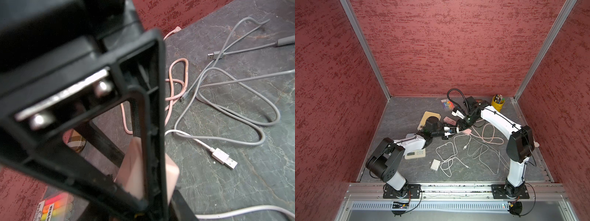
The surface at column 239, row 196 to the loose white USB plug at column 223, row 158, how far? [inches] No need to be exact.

2 in

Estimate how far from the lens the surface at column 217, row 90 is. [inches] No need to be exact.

11 in

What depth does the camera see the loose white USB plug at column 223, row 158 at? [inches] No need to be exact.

8 in

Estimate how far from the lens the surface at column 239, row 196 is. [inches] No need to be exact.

7 in

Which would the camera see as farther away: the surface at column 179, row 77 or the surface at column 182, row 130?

the surface at column 179, row 77

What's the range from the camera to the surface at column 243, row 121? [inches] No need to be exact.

9 in

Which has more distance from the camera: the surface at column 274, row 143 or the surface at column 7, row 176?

the surface at column 7, row 176

